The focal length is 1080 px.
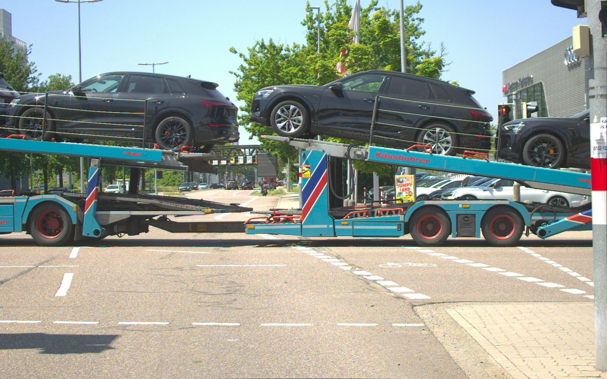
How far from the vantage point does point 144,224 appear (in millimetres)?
21999

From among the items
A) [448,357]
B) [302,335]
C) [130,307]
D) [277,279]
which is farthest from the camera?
[277,279]

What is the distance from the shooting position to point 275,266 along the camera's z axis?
54.9ft

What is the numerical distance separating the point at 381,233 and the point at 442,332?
34.4 ft

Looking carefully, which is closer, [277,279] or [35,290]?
[35,290]

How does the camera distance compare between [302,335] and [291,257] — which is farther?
[291,257]

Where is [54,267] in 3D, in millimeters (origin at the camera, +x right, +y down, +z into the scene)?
(-3791, 1251, 16602)

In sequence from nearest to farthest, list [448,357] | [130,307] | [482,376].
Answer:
[482,376] → [448,357] → [130,307]

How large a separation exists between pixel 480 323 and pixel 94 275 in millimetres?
6633

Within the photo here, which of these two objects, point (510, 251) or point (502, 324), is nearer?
point (502, 324)

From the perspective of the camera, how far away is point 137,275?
15.4m

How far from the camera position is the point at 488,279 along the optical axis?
1467 cm

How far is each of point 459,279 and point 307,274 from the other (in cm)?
216

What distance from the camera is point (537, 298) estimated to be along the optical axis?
41.3ft

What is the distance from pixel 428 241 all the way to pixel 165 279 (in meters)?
8.93

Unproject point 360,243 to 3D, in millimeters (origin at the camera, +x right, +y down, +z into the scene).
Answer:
(1154, 1121, 21088)

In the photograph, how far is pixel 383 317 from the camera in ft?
36.2

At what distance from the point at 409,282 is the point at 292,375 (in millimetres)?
6577

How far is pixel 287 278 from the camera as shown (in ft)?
48.7

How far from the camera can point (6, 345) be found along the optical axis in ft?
29.8

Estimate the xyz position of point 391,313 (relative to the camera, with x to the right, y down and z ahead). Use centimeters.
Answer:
(93, 132, 1129)

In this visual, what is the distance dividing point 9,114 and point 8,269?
22.6 feet

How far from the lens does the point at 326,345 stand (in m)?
9.28
